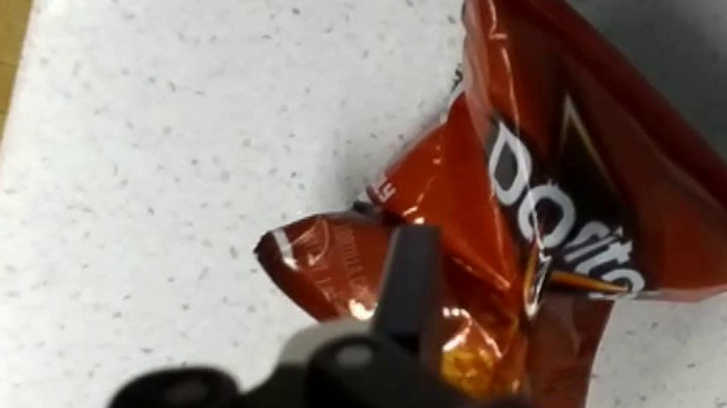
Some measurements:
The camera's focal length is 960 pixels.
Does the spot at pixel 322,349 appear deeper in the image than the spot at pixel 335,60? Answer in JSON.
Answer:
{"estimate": false}
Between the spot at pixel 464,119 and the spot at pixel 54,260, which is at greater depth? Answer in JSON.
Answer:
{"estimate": "spot at pixel 54,260"}
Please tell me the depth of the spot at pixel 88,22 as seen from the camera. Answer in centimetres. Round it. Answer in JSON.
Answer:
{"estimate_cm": 29}
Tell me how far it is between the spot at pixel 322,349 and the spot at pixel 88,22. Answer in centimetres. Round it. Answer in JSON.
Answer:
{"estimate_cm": 20}
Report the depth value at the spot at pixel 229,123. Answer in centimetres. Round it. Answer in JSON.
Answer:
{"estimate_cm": 30}
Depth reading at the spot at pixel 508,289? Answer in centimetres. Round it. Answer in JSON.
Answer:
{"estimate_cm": 26}
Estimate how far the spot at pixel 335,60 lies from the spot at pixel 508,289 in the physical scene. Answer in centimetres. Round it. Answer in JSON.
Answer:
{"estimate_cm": 9}
